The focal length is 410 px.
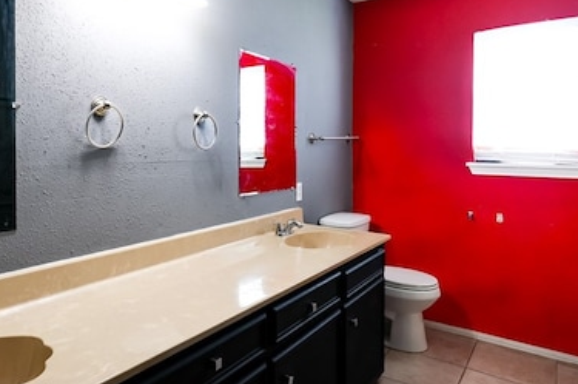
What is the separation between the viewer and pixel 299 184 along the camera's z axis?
267cm

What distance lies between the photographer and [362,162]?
3342 mm

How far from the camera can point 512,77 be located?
2798 millimetres

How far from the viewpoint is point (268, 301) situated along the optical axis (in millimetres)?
1373

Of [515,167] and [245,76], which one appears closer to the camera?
[245,76]

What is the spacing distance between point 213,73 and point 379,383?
1911mm

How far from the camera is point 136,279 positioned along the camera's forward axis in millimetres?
1496

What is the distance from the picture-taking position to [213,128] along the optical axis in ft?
6.32

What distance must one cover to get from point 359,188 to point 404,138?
519 millimetres

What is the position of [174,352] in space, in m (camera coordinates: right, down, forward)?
(-0.29, 0.39, 1.03)

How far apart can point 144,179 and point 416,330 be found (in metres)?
2.07

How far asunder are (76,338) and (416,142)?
8.68ft

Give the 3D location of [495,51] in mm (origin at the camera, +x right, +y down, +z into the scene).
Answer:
(1329, -928, 2833)

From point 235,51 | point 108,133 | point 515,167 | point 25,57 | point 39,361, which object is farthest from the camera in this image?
point 515,167

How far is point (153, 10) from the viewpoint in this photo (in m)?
1.58

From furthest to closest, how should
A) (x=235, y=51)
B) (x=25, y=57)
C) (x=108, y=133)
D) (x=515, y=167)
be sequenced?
(x=515, y=167), (x=235, y=51), (x=108, y=133), (x=25, y=57)

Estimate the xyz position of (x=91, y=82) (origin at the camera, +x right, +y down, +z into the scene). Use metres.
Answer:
(-0.71, -0.39, 1.37)

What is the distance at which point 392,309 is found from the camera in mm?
2850

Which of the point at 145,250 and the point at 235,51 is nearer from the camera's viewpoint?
the point at 145,250

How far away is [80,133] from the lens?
4.43 feet

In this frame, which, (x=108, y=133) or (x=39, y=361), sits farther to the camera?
(x=108, y=133)

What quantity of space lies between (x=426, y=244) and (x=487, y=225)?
1.37 ft

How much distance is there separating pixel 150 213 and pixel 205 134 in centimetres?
47
